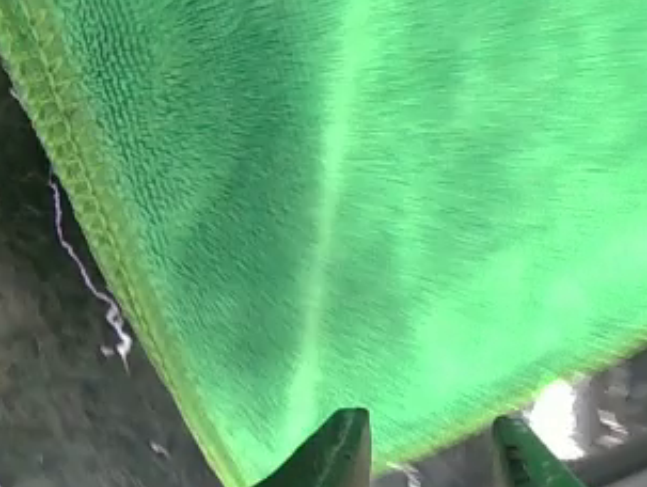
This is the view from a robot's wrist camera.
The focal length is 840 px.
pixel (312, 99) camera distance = 6.1 inches
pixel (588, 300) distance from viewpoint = 7.7 inches
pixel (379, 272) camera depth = 6.9 inches
